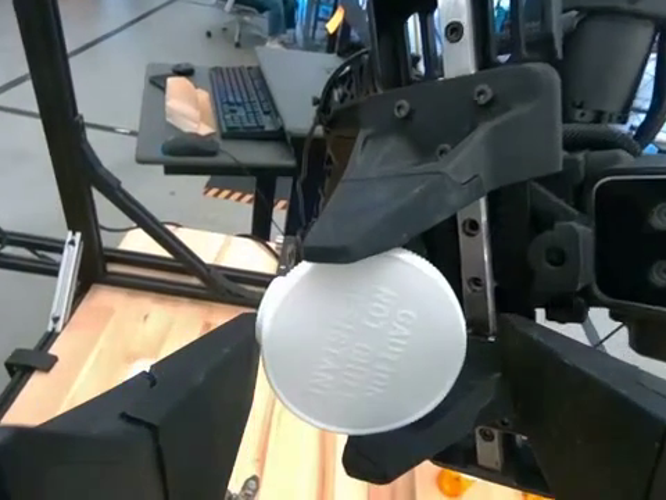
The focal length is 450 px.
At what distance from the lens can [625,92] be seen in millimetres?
186

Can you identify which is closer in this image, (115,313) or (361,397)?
(361,397)

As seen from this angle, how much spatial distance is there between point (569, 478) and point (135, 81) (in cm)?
358.0

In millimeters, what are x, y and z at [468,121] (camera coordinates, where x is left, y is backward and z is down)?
(-40, -131, -38)

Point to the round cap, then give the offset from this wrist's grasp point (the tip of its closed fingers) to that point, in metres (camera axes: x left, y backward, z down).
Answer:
(362,343), offset (0.006, 0.013, 0.001)

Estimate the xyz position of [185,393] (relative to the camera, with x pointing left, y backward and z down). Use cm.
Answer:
(2.2, -6.6, 2.1)

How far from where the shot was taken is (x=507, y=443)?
16.7 centimetres

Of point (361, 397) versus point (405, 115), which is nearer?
point (361, 397)

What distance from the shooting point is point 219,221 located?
2.19m

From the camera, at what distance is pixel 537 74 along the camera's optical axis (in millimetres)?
119

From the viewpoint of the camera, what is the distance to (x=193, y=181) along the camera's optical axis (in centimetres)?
244.5

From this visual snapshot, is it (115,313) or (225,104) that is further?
(225,104)

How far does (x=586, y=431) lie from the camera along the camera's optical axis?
7.3cm

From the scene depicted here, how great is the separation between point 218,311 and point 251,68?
87.0 centimetres

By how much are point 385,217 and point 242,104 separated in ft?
3.71

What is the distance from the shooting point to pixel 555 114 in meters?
0.12

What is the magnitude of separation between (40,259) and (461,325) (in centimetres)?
85.1

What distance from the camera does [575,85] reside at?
18.5cm
